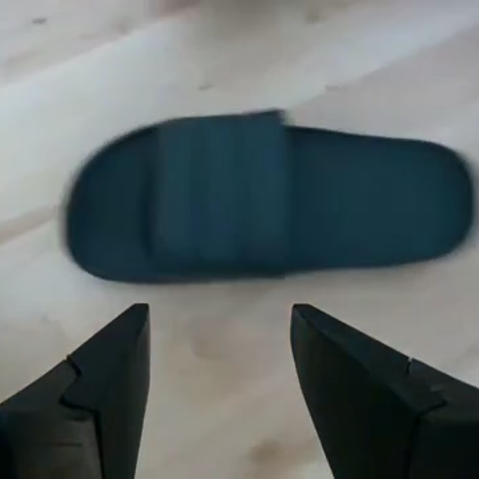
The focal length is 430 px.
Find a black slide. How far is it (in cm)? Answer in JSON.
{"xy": [265, 197], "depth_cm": 20.9}
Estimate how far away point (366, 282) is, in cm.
26.8
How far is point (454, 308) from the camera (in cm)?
26.9
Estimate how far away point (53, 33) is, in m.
0.279
